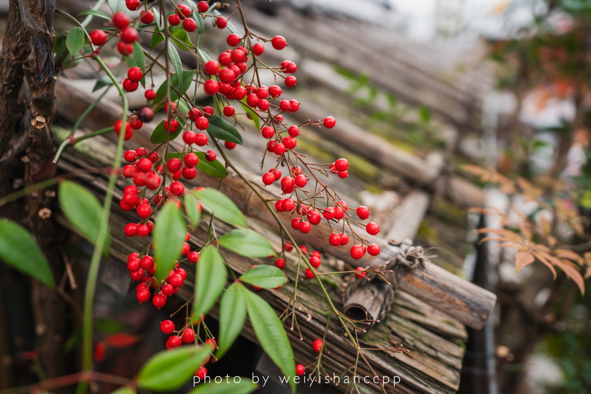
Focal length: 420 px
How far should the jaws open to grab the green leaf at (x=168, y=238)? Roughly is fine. ~2cm
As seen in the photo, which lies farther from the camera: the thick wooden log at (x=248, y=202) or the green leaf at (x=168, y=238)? the thick wooden log
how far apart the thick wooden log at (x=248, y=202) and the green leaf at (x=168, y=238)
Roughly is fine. ~31cm
